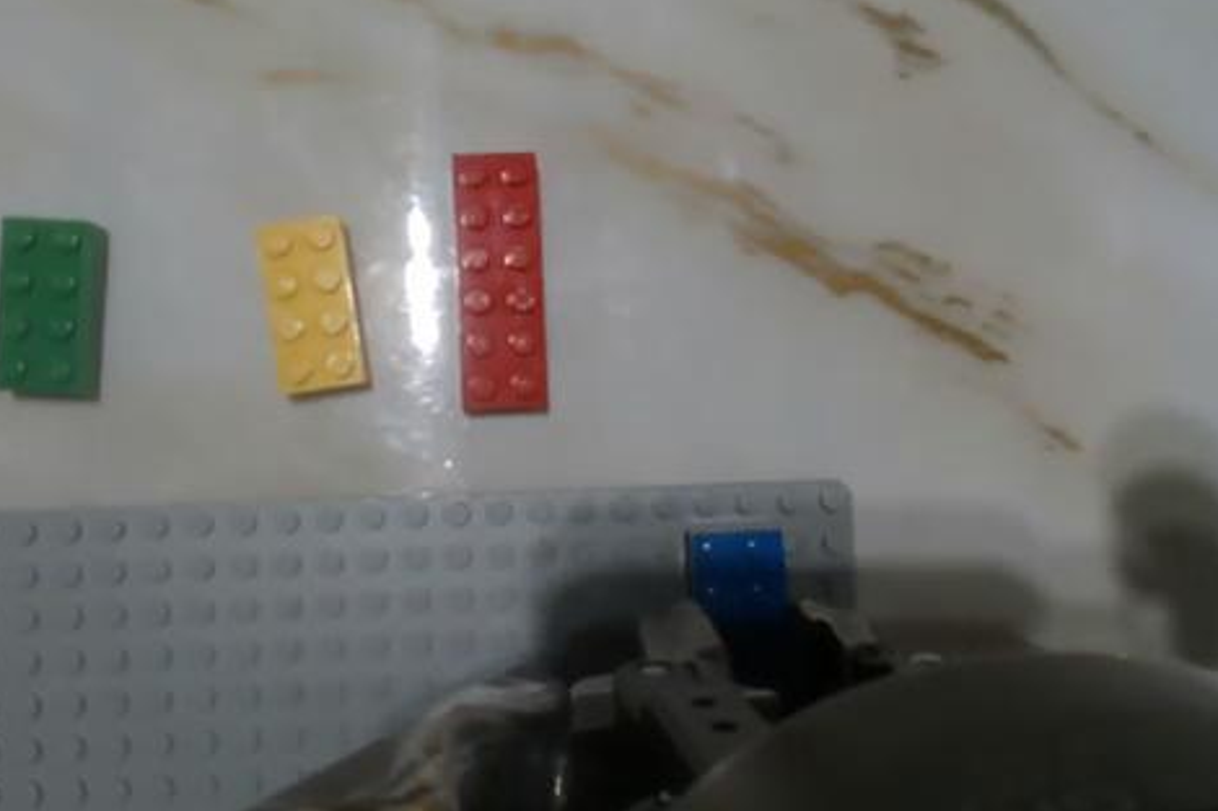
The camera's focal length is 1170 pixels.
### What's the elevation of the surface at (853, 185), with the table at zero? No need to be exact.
Roughly 0 mm

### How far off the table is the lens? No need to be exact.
Roughly 226 mm

